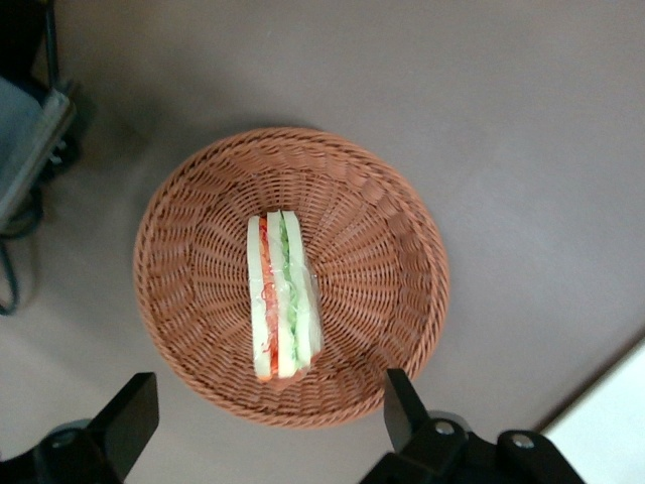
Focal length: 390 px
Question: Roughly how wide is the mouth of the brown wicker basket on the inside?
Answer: approximately 272 mm

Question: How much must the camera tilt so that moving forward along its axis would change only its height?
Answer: approximately 14°

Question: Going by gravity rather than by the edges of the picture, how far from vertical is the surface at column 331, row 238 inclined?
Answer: approximately 86°

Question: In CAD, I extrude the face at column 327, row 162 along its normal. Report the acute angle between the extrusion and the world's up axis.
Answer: approximately 63°

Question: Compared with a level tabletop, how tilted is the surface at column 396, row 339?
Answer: approximately 64°

